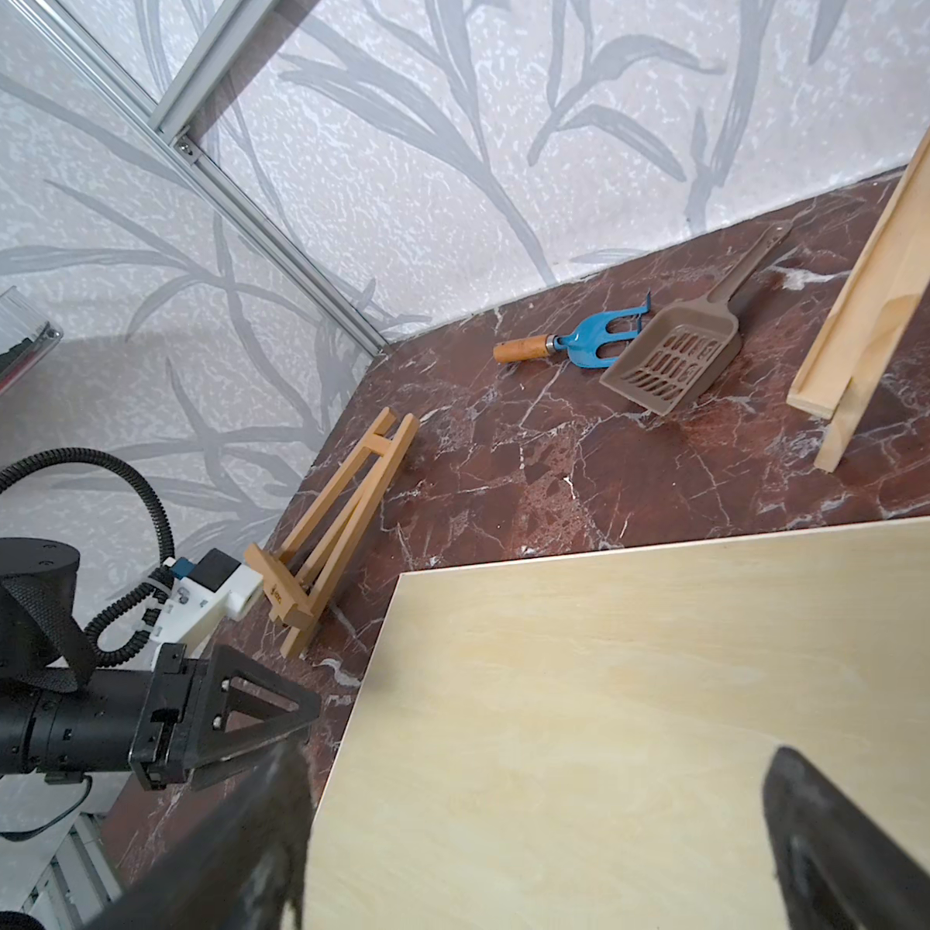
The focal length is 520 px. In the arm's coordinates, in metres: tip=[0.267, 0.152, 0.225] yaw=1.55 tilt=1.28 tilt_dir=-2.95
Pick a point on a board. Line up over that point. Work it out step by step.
Board: at (582, 699)
Going straight down, the gripper lands at: (813, 900)
Offset right in the picture ≈ -0.105 m
Offset up in the picture ≈ 0.099 m
Picture right, in the arm's axes = (cos(yaw), sin(yaw)) = (cos(1.55), sin(1.55)) = (0.021, 1.000)
Picture up, in the arm's axes = (-sin(yaw), cos(yaw)) = (-1.000, 0.021)
Move = offset right × picture right + offset up × picture up = -0.105 × (0.021, 1.000) + 0.099 × (-1.000, 0.021) = (-0.101, -0.103) m
New position = tip + move = (0.267, 0.152) + (-0.101, -0.103) = (0.166, 0.049) m
Distance to move = √((-0.101)² + (-0.103)²) = 0.144 m
Lined up already (within 0.02 m)? 0.144 ≥ 0.02, so no
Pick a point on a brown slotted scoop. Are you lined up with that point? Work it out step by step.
Brown slotted scoop: at (685, 343)
Going straight down, the gripper lands at: (813, 900)
Offset right in the picture ≈ 0.017 m (measured parallel to the ground, though from here the point appears left of the landing spot)
Offset up in the picture ≈ 0.357 m
Picture right, in the arm's axes = (cos(yaw), sin(yaw)) = (cos(1.55), sin(1.55)) = (0.021, 1.000)
Picture up, in the arm's axes = (-sin(yaw), cos(yaw)) = (-1.000, 0.021)
Move = offset right × picture right + offset up × picture up = 0.017 × (0.021, 1.000) + 0.357 × (-1.000, 0.021) = (-0.357, 0.024) m
New position = tip + move = (0.267, 0.152) + (-0.357, 0.024) = (-0.090, 0.176) m
Distance to move = √((-0.357)² + 0.024²) = 0.358 m
Lined up (within 0.02 m)? 0.358 ≥ 0.02, so no
